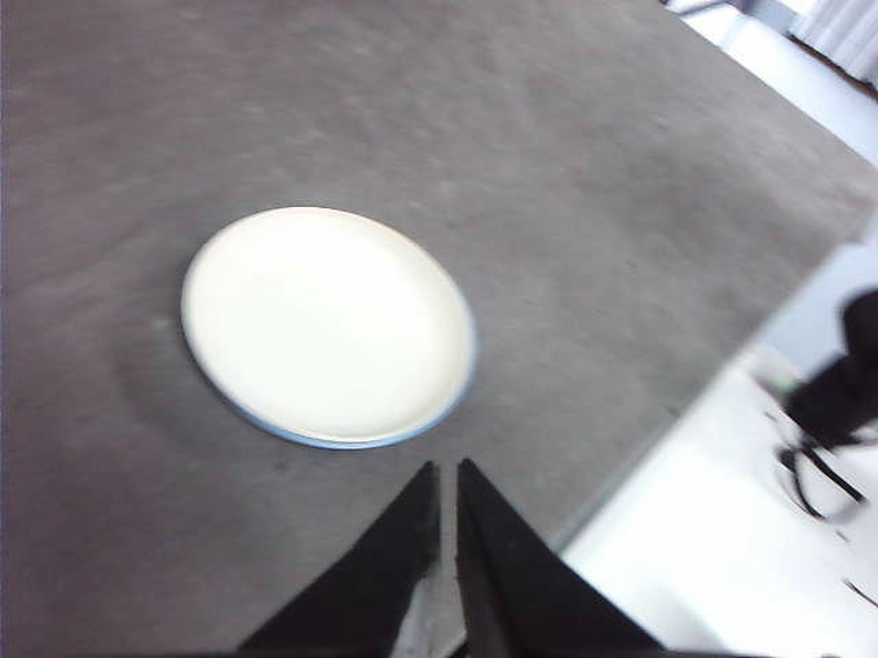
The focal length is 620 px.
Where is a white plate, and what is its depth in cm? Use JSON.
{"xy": [327, 325], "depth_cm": 47.3}
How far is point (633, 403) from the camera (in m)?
0.517
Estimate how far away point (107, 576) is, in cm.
34.6
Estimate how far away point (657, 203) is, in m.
0.683
